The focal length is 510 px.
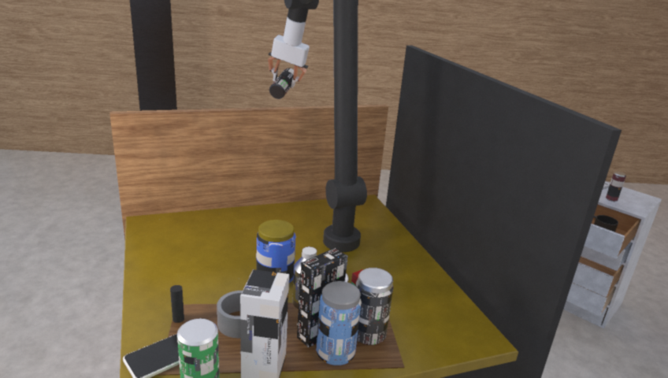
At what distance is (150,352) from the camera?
957mm

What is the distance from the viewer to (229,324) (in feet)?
3.304

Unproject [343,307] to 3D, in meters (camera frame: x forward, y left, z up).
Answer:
(0.911, -0.016, -0.212)

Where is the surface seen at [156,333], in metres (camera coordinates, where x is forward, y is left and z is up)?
(1.019, 0.355, -0.288)

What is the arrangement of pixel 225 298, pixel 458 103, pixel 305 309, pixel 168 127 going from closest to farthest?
1. pixel 305 309
2. pixel 225 298
3. pixel 458 103
4. pixel 168 127

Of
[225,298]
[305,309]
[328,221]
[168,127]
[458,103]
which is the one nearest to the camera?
[305,309]

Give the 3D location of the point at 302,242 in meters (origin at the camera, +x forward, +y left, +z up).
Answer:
(1.374, 0.086, -0.143)

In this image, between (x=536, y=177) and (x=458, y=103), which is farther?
(x=458, y=103)

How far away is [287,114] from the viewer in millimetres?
1459

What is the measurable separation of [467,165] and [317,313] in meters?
0.544

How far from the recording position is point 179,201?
1464 mm

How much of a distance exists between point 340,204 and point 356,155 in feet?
0.423

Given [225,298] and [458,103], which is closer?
[225,298]

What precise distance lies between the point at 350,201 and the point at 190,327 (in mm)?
554

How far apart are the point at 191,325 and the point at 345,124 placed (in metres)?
0.606

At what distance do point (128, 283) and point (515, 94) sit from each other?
94.9cm

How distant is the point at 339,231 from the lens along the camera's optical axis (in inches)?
52.67

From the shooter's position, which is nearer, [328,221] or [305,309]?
[305,309]

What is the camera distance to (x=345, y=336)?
0.938 m

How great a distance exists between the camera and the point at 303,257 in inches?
42.42

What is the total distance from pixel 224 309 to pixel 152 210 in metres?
0.516

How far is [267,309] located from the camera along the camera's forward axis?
0.839 metres

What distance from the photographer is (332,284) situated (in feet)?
3.141
